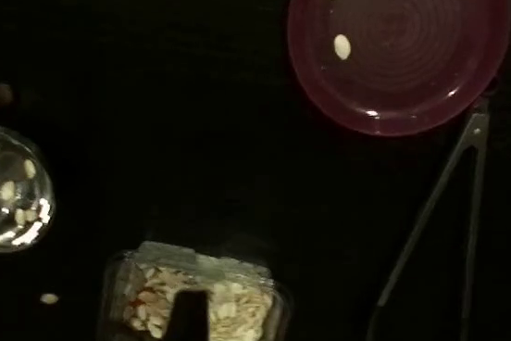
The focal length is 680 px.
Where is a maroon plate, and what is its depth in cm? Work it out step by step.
Pixel: (417, 11)
Endpoints: (288, 23), (509, 23)
Apparent size = 509 - 288 = 221 px
Actual size ≈ 18.3 cm
Distance from the camera = focal length · actual size / apparent size = 680 · 18.3 / 221 = 56.3 cm
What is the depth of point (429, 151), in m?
0.63
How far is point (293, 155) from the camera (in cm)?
64.4
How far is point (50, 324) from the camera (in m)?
0.75
